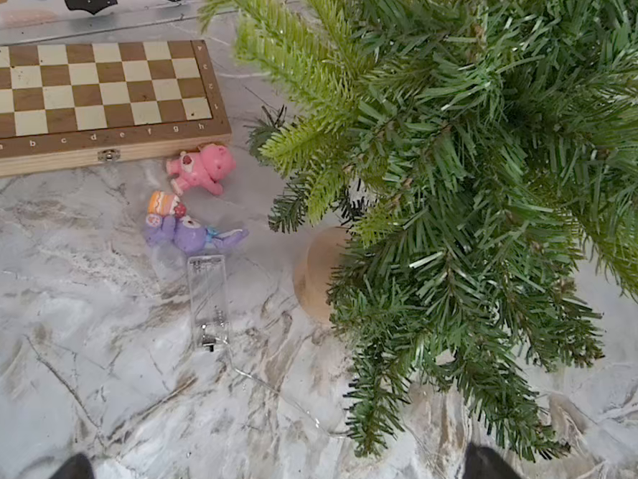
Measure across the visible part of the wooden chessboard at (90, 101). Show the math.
True size ≈ 12.4 cm
Edges: (84, 43), (97, 163)
Size in the image = √((97 - 84)² + (163 - 43)²) = 121 px
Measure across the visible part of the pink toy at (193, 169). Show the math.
True size ≈ 6.3 cm
Edges: (167, 169), (232, 169)
Size in the image = 232 - 167 = 65 px
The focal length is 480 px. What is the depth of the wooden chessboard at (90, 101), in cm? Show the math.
Depth = focal length · true size / size in the image = 480 · 12.4 / 121 = 49.2 cm
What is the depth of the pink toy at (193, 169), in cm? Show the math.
Depth = focal length · true size / size in the image = 480 · 6.3 / 65 = 46.5 cm
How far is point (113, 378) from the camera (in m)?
0.388
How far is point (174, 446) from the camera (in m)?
0.377
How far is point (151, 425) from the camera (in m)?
0.380
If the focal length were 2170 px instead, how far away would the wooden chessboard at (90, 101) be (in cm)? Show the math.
Depth = focal length · true size / size in the image = 2170 · 12.4 / 121 = 222.4 cm
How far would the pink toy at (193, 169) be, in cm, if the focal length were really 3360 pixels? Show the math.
Depth = focal length · true size / size in the image = 3360 · 6.3 / 65 = 325.7 cm
